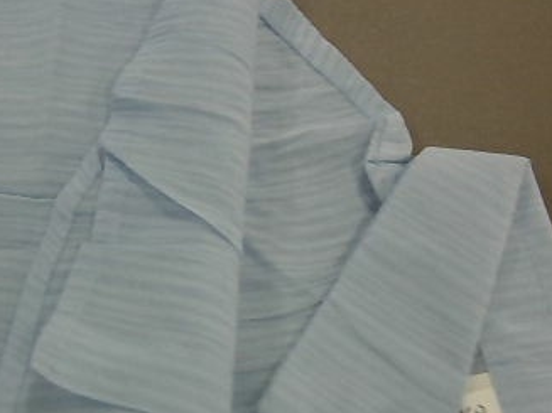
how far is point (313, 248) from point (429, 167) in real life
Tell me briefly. The Euclidean distance from point (429, 167) to point (313, 248) measures 5.6 cm.
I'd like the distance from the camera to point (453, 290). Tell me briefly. Point (453, 290) lies at roughly 27.2 cm from the camera.
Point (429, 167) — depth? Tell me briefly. Seen from the camera, point (429, 167) lies at a depth of 29.6 cm.
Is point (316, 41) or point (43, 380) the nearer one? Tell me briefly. From the camera's viewpoint, the closer of point (316, 41) and point (43, 380) is point (43, 380).
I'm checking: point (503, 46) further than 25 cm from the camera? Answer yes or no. Yes
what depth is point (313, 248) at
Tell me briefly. The z-distance from the camera to point (313, 248) is 27.8 cm.
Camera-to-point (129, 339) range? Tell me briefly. Point (129, 339) is at a depth of 24.9 cm.
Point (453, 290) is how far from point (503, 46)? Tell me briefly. The distance of point (503, 46) from point (453, 290) is about 11.5 cm.
